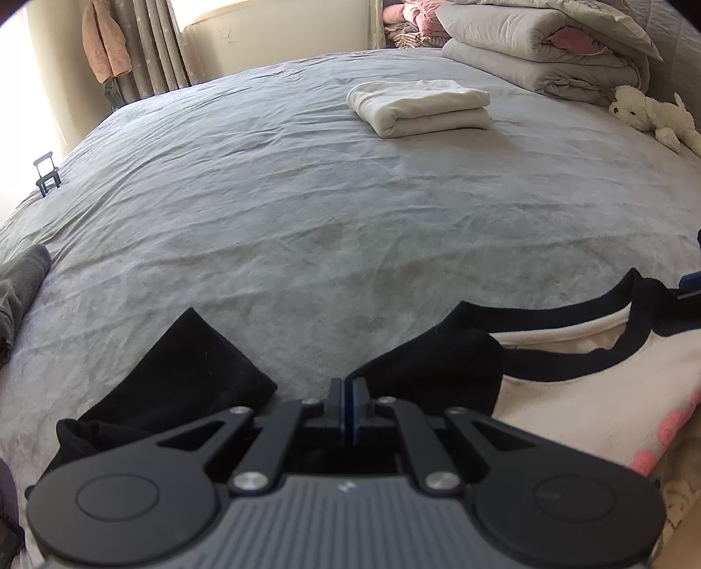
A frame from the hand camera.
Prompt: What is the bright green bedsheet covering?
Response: The sheet is grey, not green; it covers the bed.

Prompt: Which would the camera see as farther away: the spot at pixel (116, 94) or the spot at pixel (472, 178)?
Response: spot at pixel (116, 94)

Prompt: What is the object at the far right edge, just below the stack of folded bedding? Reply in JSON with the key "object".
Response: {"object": "stuffed toy dog"}

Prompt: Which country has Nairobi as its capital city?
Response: Nairobi is the capital of Kenya.

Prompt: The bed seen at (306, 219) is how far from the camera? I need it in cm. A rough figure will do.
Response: 27

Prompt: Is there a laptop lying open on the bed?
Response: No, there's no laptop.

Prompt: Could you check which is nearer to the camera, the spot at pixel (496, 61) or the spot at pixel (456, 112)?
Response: spot at pixel (456, 112)

